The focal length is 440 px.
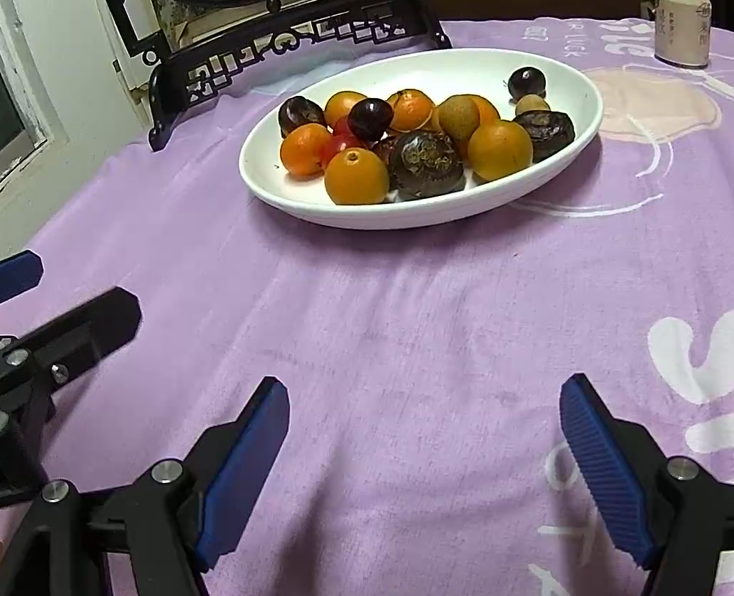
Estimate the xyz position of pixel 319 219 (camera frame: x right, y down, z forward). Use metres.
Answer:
(-0.025, -0.040, 0.223)

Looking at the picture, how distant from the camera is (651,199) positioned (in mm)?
205

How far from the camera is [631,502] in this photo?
6.6 cm

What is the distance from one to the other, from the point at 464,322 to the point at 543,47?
0.40 metres

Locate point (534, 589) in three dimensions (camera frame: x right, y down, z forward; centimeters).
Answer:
(4.8, 9.3, 10.7)

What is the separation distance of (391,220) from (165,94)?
45.3cm

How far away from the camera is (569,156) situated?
197 millimetres

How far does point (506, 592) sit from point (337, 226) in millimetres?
184

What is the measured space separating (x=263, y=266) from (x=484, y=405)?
0.15 metres

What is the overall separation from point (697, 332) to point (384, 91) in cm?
32.3

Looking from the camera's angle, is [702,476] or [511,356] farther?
[511,356]

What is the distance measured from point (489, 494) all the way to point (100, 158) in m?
1.48

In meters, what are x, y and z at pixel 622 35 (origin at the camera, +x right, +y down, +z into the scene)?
(0.306, -0.326, 0.400)

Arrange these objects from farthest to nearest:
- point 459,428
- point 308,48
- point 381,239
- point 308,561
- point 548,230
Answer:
1. point 308,48
2. point 381,239
3. point 548,230
4. point 459,428
5. point 308,561

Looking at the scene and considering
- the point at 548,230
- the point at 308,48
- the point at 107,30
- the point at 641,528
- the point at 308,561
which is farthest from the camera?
the point at 107,30

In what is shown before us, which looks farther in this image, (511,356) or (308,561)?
(511,356)

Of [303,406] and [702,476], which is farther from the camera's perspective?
[303,406]

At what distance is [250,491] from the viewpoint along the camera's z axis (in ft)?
0.30

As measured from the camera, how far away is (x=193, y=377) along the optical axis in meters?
0.21

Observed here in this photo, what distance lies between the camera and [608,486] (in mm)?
78

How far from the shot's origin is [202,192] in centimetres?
34.4

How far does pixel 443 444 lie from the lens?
153mm

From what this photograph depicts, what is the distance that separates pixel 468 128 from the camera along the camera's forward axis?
0.23 m
